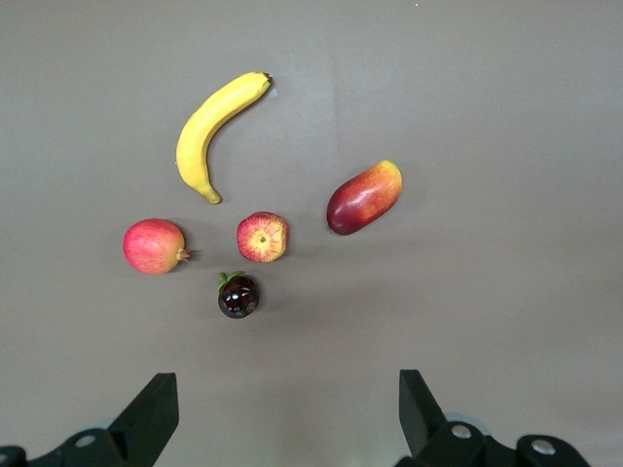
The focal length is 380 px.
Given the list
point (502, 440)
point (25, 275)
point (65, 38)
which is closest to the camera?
point (65, 38)

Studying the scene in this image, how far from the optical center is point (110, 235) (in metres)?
0.552

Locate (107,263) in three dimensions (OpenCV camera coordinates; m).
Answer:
(-0.309, 0.038, 0.560)

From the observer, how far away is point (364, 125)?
20.76 inches

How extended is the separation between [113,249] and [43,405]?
0.963 feet

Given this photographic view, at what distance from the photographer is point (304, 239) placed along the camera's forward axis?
21.96 inches

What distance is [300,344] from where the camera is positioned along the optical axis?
1.938 ft

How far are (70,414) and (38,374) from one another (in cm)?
8.4

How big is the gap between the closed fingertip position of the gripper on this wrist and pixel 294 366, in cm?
45.7

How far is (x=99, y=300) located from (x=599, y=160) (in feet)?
2.522

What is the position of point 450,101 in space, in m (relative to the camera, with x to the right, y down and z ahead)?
(0.189, -0.190, 0.523)

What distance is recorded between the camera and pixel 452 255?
1.856 feet

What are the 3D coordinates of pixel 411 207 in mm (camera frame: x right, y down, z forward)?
(141, -44, 551)

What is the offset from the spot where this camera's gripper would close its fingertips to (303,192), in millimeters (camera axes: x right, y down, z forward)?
(-6, -128, 380)

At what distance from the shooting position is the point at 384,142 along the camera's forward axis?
53.2cm

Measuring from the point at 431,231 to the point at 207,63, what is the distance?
39.3cm

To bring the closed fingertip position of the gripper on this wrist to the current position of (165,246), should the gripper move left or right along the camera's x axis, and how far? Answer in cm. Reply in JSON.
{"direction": "left", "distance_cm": 18.5}

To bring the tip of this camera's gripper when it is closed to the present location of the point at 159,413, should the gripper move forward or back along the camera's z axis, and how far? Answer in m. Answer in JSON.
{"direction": "back", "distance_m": 0.031}

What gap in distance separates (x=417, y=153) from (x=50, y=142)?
51.7cm

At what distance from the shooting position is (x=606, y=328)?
593mm

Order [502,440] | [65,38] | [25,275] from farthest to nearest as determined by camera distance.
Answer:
[502,440]
[25,275]
[65,38]

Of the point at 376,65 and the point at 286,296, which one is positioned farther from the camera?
the point at 286,296

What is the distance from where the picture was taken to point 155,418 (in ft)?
0.426

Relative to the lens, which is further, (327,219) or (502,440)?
(502,440)

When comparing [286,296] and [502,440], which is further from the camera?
[502,440]

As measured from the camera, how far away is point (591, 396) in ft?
2.024

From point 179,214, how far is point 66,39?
27.1cm
